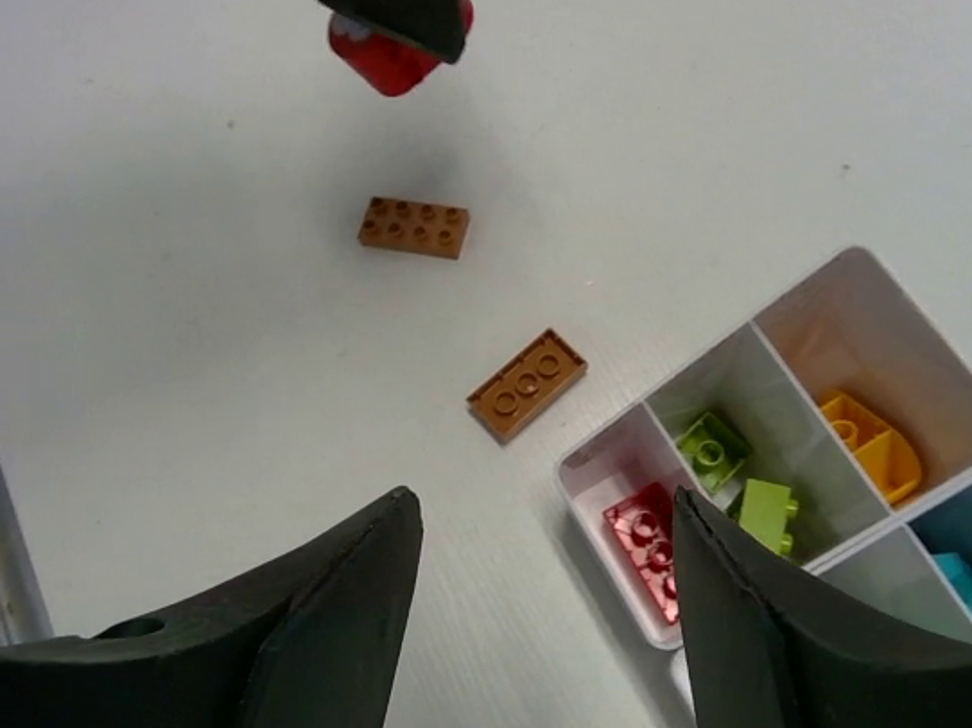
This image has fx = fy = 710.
Suppose the small green lego located at (711, 445) and a cup placed at the exact middle of the image trade positions. Which way does the small green lego located at (711, 445) travel, left or right? left
Assuming x increases rightward, does the small green lego located at (711, 445) have a smaller x-coordinate than the image's centre pixel? no
